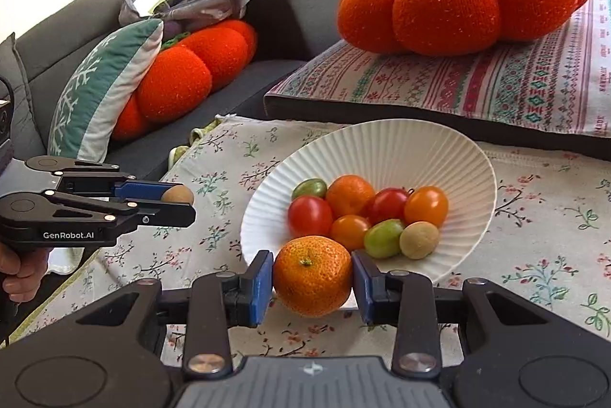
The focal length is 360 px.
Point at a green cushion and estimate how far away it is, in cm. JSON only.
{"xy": [91, 103], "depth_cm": 50.3}
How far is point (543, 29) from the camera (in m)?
0.29
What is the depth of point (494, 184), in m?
0.24
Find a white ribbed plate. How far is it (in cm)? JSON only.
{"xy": [392, 153], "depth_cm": 34.2}
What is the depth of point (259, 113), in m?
0.65
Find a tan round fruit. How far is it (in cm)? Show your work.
Pixel: (419, 238)
Endpoints: (419, 221), (419, 259)
Span in pixels = 259 - 221 = 38 px
Actual span: about 2.6 cm
Distance from the camera = focal length * actual span / span in pixels = 360 * 2.6 / 38 = 24.6 cm
